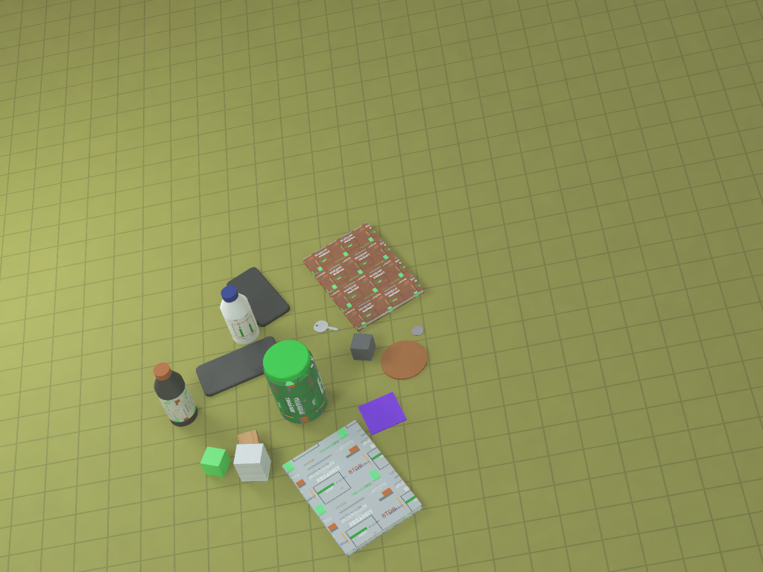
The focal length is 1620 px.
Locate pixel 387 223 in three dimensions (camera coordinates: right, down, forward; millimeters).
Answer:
(11, -121, 3153)

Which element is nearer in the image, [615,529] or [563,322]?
[615,529]

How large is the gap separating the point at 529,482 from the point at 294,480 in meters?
0.407

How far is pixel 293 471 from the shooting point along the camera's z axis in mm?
2810

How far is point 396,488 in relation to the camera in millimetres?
2748

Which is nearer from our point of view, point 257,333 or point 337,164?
point 257,333

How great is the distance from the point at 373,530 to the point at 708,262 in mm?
794

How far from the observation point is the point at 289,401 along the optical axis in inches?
111.32

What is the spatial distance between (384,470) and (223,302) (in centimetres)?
45.3

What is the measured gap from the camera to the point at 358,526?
271.5 cm

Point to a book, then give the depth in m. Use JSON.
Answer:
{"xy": [363, 276], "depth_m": 3.065}

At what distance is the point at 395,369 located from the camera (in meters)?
2.918

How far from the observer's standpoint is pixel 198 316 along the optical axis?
3094 millimetres

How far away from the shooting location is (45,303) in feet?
10.474

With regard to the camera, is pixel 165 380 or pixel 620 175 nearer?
pixel 165 380

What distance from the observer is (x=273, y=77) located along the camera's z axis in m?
3.488

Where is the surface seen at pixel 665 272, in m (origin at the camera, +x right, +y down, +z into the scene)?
(0.516, -0.025, 2.947)

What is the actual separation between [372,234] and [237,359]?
0.368 metres
